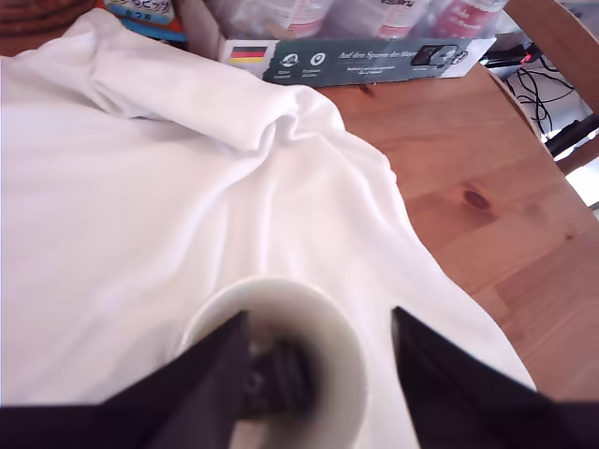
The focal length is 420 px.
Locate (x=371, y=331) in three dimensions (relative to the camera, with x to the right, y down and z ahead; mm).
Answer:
(46, 74, 288)

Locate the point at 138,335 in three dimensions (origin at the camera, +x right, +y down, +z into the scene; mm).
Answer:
(-90, 62, 234)

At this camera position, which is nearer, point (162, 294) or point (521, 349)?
point (162, 294)

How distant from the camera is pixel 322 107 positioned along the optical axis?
1.242ft

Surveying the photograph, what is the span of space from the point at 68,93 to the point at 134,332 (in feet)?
0.582

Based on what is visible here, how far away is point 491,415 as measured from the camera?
73mm

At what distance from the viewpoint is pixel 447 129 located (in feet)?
1.508

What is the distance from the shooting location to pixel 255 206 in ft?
1.003

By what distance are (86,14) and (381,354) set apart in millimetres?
330

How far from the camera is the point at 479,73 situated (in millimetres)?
550

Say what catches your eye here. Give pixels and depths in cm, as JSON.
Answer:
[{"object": "grey coffee capsule", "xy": [282, 380], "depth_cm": 22.2}]

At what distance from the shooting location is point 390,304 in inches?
12.02

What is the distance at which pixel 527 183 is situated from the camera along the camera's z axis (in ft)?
1.531

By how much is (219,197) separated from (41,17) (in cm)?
19.4

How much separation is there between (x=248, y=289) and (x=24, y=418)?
5.92 inches

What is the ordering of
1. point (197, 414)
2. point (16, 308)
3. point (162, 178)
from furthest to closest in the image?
point (162, 178) > point (16, 308) > point (197, 414)

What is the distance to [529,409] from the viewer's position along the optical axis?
0.063 m

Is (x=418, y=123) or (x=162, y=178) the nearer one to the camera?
(x=162, y=178)
